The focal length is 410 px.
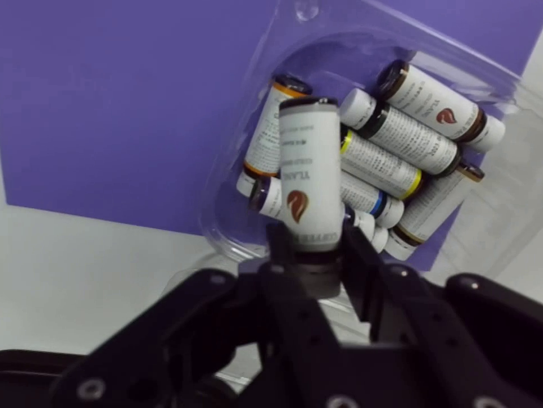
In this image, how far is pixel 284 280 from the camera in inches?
4.80

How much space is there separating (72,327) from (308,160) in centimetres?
30.3

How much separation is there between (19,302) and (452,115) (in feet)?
1.180

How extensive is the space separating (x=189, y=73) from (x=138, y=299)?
0.194m

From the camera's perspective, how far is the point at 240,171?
28.5cm

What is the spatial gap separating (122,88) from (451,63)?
0.202 m

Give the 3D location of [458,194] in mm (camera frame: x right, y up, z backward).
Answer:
(118, 6, -274)

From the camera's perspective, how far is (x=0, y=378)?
0.379m

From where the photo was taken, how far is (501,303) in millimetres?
115

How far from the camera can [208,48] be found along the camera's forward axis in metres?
0.250

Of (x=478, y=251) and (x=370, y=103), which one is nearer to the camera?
(x=370, y=103)

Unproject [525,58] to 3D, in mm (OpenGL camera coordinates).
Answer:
(151, 87, -261)

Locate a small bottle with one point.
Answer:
(310,170)

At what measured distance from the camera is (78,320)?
353 mm

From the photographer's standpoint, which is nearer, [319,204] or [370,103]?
[319,204]

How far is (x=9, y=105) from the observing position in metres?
0.261

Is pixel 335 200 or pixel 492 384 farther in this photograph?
pixel 335 200

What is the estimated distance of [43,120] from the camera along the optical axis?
0.267 metres
